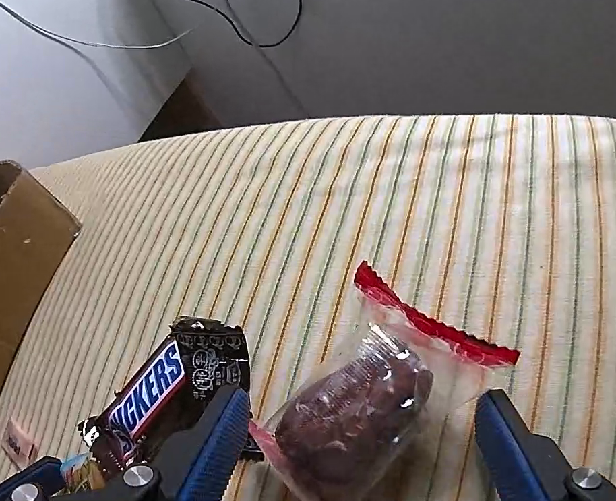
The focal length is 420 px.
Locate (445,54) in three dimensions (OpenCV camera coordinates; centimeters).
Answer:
(17.1, -26.3, 48.3)

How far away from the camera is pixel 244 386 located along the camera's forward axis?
0.133 meters

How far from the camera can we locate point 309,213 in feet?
0.603

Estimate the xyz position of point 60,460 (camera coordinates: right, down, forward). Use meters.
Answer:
(-0.122, 0.095, 0.154)

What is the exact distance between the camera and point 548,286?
0.124 meters

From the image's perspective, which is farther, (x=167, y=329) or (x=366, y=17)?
(x=366, y=17)

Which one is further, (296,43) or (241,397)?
(296,43)

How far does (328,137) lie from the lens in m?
0.207

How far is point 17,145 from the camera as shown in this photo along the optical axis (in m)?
0.409

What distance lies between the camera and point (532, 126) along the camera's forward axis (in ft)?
0.534

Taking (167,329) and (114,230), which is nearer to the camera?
(167,329)

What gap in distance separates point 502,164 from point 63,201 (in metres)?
0.317

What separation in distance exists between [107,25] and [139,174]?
403 mm

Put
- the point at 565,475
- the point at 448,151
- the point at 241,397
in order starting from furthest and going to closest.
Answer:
1. the point at 448,151
2. the point at 241,397
3. the point at 565,475

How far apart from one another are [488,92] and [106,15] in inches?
21.87

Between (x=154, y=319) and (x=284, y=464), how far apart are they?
10.9 cm

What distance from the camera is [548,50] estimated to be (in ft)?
1.351

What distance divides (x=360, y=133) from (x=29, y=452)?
249mm

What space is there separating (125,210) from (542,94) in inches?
20.28

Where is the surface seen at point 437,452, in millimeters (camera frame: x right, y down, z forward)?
(39, 62, 112)

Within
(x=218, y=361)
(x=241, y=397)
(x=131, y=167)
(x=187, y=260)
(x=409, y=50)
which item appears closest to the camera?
(x=241, y=397)

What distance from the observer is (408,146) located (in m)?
0.183

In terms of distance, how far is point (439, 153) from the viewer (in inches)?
6.86
